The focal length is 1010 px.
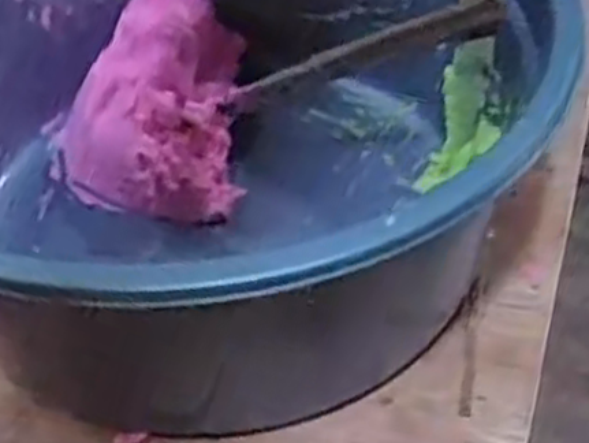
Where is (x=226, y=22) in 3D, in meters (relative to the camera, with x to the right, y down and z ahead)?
(-0.051, -0.150, 0.755)

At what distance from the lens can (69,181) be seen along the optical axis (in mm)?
699

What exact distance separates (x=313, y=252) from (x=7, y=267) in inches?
4.86

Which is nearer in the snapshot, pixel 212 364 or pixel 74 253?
pixel 212 364

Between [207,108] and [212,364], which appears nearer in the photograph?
[212,364]

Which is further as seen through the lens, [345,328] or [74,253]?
[74,253]

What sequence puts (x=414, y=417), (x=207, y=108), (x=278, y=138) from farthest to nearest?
(x=278, y=138) > (x=207, y=108) > (x=414, y=417)

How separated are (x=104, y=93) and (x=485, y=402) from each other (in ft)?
1.013

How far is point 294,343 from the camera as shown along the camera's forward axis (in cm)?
57.7

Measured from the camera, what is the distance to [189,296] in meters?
0.405

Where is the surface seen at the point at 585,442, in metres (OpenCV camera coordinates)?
(0.455, 0.345, 1.569)

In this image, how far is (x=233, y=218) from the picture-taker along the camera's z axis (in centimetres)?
67.7

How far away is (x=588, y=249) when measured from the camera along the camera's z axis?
1.795 m

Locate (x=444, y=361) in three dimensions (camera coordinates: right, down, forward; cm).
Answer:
(8.6, 8.0, 57.5)

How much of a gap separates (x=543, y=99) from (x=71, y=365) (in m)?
0.290

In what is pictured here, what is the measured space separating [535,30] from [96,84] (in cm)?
29.3

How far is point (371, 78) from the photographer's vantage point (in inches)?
28.79

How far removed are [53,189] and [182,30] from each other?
0.139m

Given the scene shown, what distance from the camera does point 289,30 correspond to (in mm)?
754

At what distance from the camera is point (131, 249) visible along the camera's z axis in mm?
670

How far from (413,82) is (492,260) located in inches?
6.62

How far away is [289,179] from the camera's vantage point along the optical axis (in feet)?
2.308

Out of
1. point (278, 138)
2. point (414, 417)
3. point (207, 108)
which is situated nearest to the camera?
point (414, 417)
